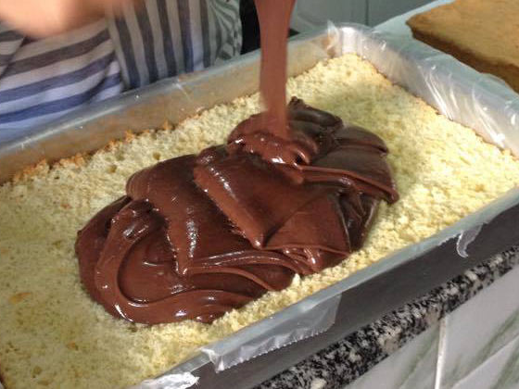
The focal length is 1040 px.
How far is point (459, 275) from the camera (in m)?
0.69
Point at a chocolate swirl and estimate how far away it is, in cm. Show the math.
Position in the image: (236, 219)
Edge pixels: (83, 282), (386, 152)
Size in pixels = √((386 - 83)² + (282 - 152)²) = 330 px
Real size ≈ 22.0 cm
Distance = focal length · real size / size in pixels = 1040 · 22.0 / 330 = 69.3 cm
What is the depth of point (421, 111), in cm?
83.5
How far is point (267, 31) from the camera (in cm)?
66.7
